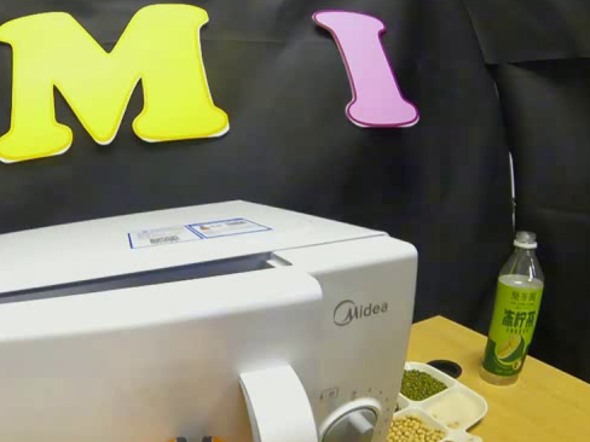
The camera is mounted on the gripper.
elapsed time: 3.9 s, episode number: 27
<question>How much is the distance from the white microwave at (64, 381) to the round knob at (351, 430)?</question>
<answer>~15 centimeters</answer>
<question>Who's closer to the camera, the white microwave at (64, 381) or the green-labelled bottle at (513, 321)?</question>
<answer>the white microwave</answer>
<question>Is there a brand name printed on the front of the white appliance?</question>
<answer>Yes, there is.</answer>
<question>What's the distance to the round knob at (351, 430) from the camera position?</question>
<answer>~18 centimeters</answer>
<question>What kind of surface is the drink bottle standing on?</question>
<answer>It is standing on a light wooden tabletop.</answer>
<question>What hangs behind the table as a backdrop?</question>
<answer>A black sheet hangs behind the table.</answer>
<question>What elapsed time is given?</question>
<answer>3.9 s</answer>
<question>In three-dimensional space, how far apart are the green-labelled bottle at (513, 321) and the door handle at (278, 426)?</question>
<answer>~39 centimeters</answer>
